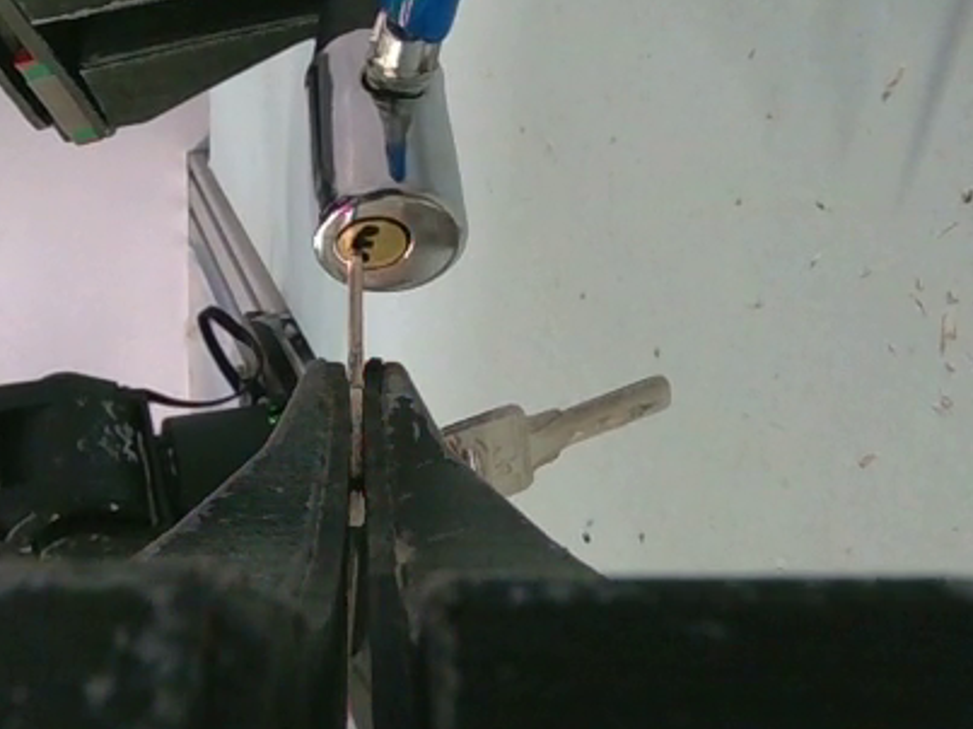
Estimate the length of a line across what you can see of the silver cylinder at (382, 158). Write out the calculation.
True span ~ 2.2 cm
Endpoints: (313, 161), (458, 155)
Apparent span = sqrt((458 - 313)**2 + (161 - 155)**2) = 145 px
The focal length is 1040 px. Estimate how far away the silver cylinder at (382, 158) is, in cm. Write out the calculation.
Distance = focal length * true span / apparent span = 1040 * 2.2 / 145 = 15.8 cm
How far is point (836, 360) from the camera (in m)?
0.18
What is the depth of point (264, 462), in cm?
10.3
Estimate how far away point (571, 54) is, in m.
0.25
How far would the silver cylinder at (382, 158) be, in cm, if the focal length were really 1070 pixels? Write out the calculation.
Distance = focal length * true span / apparent span = 1070 * 2.2 / 145 = 16.2 cm
